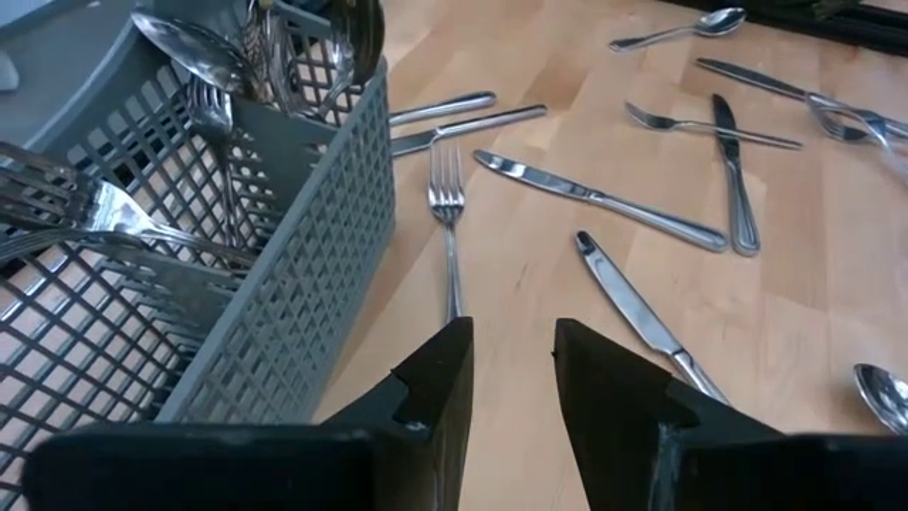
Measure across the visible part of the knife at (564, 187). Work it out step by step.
Real size ≈ 21.5 cm
Edge pixels: (474, 156), (727, 245)
Size in pixels = sqrt((727 - 474)^2 + (245 - 156)^2) = 268 px
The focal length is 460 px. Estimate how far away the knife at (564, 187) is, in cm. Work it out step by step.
Distance = focal length * real size / size in pixels = 460 * 21.5 / 268 = 36.9 cm
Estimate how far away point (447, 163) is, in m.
0.398
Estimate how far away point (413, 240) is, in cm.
34.7
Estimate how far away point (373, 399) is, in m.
0.067
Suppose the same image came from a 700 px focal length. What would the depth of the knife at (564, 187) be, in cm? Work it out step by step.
Distance = focal length * real size / size in pixels = 700 * 21.5 / 268 = 56.2 cm
